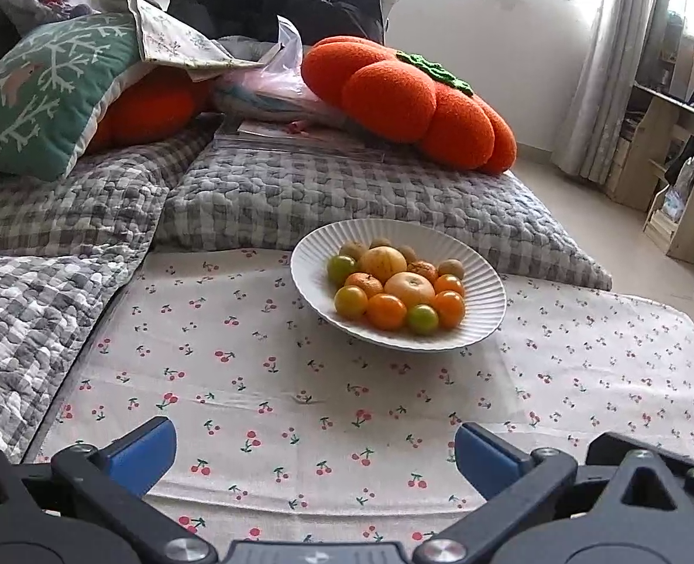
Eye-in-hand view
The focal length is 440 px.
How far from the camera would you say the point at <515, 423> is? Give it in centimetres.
33.3
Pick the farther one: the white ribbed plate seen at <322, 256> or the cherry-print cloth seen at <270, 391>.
white ribbed plate
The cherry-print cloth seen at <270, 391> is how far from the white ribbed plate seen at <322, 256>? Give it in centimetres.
16.1
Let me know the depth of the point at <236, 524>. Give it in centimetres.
23.9
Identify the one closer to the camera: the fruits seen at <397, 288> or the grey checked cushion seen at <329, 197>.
fruits
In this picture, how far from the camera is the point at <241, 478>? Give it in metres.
0.268
